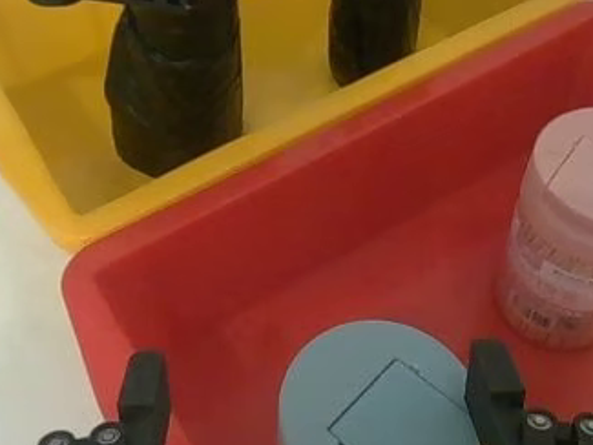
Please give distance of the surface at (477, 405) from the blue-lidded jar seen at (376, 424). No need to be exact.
0.02 m
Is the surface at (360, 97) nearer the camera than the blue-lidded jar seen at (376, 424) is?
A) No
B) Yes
A) No
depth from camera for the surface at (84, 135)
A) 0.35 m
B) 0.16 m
A) 0.35 m
